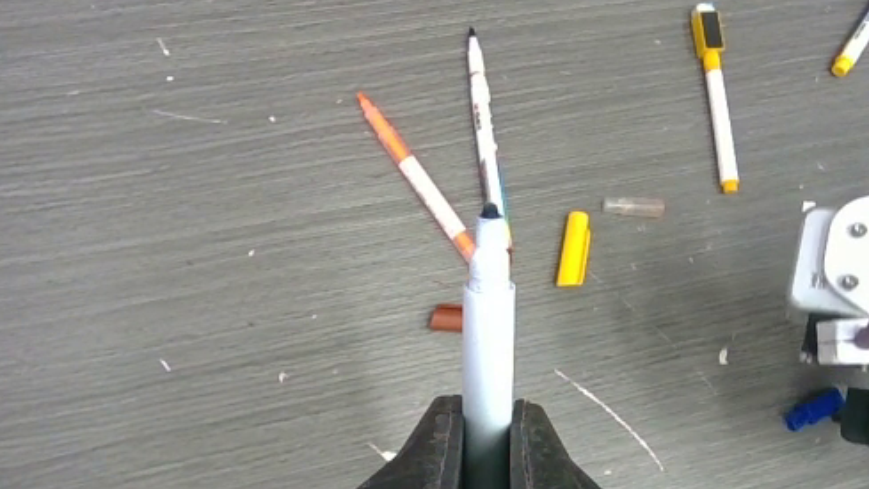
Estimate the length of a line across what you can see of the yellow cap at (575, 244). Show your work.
Physical size ≈ 4.1 cm
Edges: (570, 285), (581, 211)
Size in pixels = √((581 − 570)² + (285 − 211)²) = 75 px
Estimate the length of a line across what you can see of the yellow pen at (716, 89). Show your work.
Physical size ≈ 11.3 cm
Edges: (702, 3), (733, 193)
Size in pixels = √((733 − 702)² + (193 − 3)²) = 193 px
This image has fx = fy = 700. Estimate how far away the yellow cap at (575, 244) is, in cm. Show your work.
Distance = focal length × physical size ÷ size in pixels = 700 × 4.1 ÷ 75 = 38.3 cm
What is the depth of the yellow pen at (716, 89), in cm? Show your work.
Distance = focal length × physical size ÷ size in pixels = 700 × 11.3 ÷ 193 = 41.0 cm
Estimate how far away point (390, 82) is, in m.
0.377
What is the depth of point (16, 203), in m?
0.340
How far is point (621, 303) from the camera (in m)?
0.383
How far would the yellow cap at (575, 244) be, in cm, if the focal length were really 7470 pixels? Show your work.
Distance = focal length × physical size ÷ size in pixels = 7470 × 4.1 ÷ 75 = 408.4 cm
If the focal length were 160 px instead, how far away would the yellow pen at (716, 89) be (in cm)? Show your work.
Distance = focal length × physical size ÷ size in pixels = 160 × 11.3 ÷ 193 = 9.4 cm
